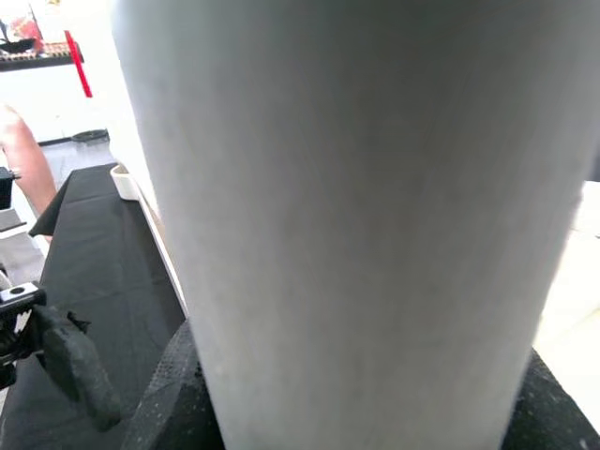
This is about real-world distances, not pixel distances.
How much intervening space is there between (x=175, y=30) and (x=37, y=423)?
1.236 feet

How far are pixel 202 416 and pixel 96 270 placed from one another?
21.20 inches

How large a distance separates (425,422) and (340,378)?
0.67 inches

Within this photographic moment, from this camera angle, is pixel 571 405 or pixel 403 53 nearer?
pixel 403 53

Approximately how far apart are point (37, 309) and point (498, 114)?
29.2 centimetres

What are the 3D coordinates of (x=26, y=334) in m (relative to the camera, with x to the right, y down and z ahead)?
(-0.184, 0.075, 0.253)

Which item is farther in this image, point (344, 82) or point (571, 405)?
point (571, 405)

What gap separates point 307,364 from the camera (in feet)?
0.178

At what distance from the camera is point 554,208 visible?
48mm

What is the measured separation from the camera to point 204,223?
0.163 ft

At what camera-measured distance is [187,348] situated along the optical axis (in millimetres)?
69

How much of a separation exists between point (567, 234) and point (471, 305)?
0.017 m

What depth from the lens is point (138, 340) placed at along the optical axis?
40.2 cm

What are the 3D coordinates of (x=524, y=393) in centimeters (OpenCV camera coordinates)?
(3.8, 2.9, 6.5)

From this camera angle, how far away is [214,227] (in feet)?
0.162

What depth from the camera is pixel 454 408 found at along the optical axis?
59 millimetres

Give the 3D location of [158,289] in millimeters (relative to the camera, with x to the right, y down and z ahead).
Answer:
(-180, 85, 479)

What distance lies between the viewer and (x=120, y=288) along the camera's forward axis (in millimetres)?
486

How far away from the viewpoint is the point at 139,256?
1.807 feet

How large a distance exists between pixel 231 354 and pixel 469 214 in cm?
4.0
